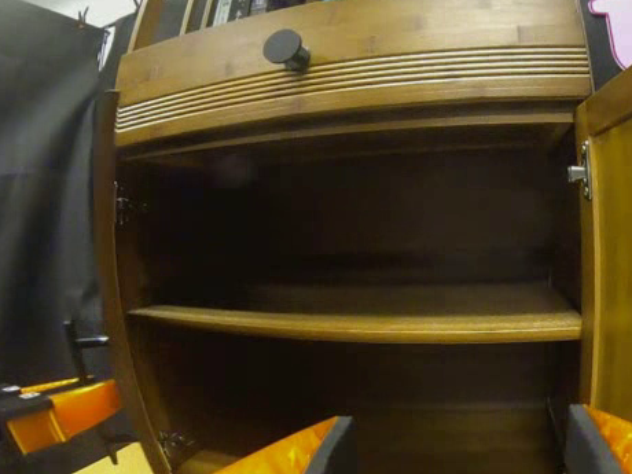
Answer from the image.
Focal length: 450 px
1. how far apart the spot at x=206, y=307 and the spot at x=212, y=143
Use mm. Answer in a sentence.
It comes to 252 mm.
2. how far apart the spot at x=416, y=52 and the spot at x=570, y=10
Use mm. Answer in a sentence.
It comes to 166 mm.
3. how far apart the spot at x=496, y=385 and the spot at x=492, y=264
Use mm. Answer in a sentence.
It comes to 279 mm.
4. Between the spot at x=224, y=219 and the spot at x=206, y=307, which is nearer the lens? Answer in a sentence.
That's the spot at x=206, y=307.
